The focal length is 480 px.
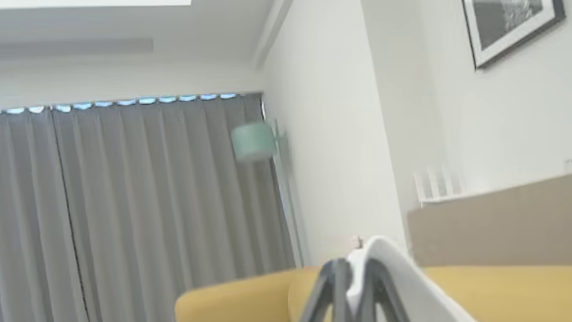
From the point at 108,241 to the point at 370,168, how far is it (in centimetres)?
216.1

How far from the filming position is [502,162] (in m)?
1.698

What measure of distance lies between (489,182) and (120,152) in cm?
269.9

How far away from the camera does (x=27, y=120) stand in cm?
354.9

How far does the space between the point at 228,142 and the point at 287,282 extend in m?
1.439

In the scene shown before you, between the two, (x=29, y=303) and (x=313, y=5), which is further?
(x=29, y=303)

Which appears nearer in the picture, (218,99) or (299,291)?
(299,291)

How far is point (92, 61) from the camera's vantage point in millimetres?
3691

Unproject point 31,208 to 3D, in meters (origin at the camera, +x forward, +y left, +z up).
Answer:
(3.418, 1.695, -0.334)

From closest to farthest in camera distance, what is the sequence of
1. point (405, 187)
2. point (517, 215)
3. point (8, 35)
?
point (517, 215), point (405, 187), point (8, 35)

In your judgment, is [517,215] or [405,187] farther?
[405,187]

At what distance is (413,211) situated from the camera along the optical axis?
185.9 cm

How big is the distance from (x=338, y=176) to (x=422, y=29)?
0.852 meters

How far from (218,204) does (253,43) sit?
1.217 m

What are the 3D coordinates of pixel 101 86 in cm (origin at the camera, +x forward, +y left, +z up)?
(366.7, 128.5, 50.8)

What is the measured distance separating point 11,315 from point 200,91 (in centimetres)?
201.4

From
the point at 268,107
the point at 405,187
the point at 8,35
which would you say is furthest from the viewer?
the point at 268,107

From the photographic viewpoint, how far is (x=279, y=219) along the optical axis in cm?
381.4

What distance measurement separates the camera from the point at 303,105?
9.988 feet

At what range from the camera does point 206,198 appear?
3.714 metres

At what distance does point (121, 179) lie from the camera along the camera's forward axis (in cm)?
360.1

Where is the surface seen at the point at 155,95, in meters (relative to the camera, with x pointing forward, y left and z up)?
(3.746, 0.938, 0.464)

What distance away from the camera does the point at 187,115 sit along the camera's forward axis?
3.820m
